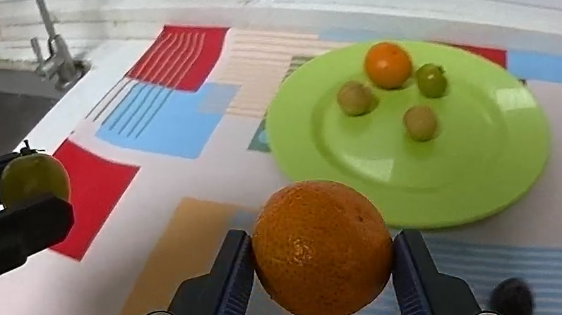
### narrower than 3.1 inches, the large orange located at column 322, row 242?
yes

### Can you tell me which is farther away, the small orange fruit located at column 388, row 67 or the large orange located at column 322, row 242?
The small orange fruit, by depth.

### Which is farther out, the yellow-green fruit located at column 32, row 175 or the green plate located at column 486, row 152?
Looks like the green plate.

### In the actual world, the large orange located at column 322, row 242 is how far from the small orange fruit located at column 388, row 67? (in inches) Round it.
11 inches or so.

